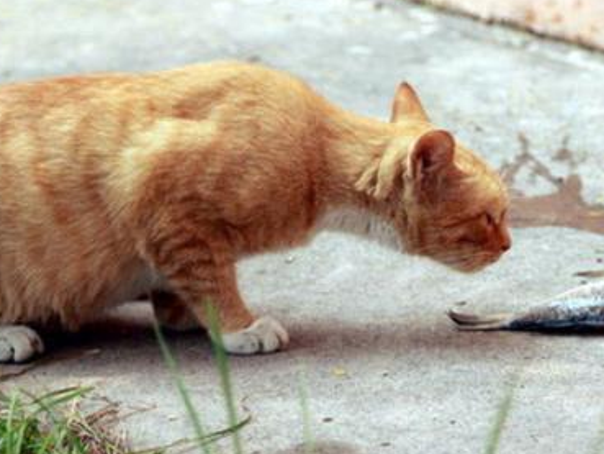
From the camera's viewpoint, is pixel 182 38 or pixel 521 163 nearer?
pixel 521 163

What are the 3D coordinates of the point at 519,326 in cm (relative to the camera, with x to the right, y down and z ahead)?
(63, 29, 524)

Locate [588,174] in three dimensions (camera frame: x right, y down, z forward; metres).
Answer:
(1.05, -0.19, 6.65)

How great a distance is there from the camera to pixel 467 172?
5.10m

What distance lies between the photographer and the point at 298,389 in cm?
489

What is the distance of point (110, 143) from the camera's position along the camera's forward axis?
16.6ft

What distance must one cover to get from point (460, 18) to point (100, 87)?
11.7 ft

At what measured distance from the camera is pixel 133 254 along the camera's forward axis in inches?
201

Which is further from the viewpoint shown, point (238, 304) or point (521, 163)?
point (521, 163)

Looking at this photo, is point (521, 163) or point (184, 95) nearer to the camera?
point (184, 95)

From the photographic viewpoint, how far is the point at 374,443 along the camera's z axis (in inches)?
176

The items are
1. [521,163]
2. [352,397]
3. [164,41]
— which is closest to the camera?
[352,397]

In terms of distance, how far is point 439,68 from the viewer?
7862 mm

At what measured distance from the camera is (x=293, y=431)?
4.57 metres

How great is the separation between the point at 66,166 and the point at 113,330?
0.71m

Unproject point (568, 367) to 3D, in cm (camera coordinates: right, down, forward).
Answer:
(73, 38, 492)

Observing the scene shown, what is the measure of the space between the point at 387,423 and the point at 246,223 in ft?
2.45

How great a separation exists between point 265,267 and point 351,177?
3.28 feet

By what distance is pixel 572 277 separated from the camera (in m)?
5.70

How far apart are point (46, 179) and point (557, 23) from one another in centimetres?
359

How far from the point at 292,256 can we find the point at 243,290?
1.04ft

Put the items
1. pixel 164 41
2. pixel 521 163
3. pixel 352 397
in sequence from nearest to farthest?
1. pixel 352 397
2. pixel 521 163
3. pixel 164 41

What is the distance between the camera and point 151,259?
508 centimetres
